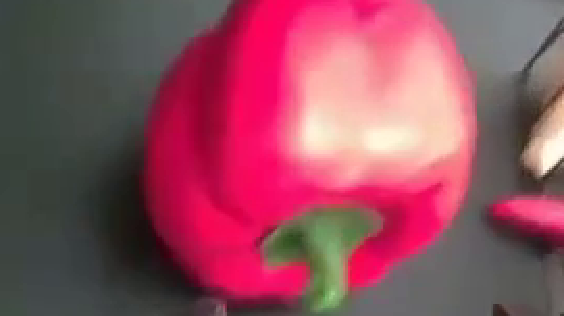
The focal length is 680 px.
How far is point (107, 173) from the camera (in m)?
0.19
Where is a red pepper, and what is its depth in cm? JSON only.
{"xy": [309, 127], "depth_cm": 13.9}
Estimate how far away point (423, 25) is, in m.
0.16
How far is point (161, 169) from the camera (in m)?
0.15
